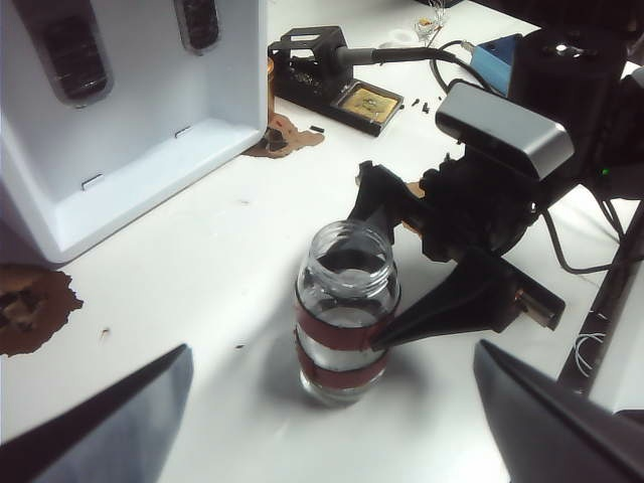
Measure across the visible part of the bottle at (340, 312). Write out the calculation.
Actual span ≈ 5.3 cm
Edge pixels: (296, 311), (393, 314)
Span in pixels = sqrt((393 - 296)^2 + (314 - 311)^2) = 97 px
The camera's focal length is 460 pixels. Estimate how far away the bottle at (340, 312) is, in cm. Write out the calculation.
Depth = focal length * actual span / span in pixels = 460 * 5.3 / 97 = 25.1 cm
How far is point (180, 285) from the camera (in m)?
0.37
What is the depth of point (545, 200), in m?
0.27
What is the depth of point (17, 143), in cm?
31.8
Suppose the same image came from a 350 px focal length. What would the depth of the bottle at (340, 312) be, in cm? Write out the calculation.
Depth = focal length * actual span / span in pixels = 350 * 5.3 / 97 = 19.1 cm
